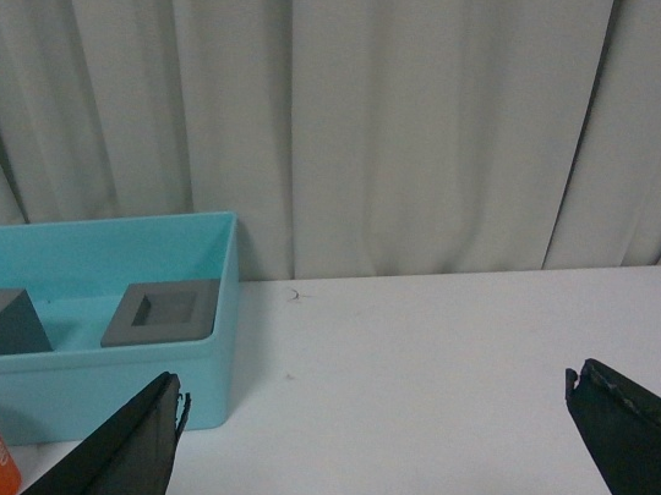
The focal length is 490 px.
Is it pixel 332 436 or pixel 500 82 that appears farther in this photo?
pixel 500 82

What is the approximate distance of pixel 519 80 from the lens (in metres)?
0.496

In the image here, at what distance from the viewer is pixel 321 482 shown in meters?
0.368

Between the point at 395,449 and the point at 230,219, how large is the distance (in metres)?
0.308

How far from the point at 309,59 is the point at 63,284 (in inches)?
15.31

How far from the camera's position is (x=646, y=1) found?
455 mm

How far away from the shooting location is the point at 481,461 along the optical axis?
0.384 meters

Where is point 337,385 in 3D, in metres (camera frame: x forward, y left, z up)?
(0.459, -0.006, -0.132)

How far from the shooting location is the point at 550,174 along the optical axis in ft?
1.808

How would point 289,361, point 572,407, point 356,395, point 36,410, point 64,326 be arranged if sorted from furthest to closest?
1. point 64,326
2. point 289,361
3. point 356,395
4. point 36,410
5. point 572,407

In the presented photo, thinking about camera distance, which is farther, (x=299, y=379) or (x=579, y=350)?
(x=579, y=350)

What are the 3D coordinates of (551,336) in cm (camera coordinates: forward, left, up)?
(52.0, -23.6, -9.6)

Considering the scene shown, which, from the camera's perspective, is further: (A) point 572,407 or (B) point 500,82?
(B) point 500,82

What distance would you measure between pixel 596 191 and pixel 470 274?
0.173m

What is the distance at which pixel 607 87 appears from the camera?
0.499 meters

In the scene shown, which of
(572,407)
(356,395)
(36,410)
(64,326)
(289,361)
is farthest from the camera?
(64,326)

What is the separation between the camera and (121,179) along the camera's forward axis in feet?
1.767

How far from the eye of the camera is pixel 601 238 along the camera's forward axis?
60.9 centimetres

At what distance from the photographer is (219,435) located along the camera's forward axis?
0.407 meters

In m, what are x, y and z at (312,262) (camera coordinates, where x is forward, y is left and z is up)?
(0.610, 0.022, -0.019)

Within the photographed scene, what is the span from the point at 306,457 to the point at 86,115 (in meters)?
0.410

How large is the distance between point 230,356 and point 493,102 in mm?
372

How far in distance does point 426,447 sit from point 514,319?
21.4cm
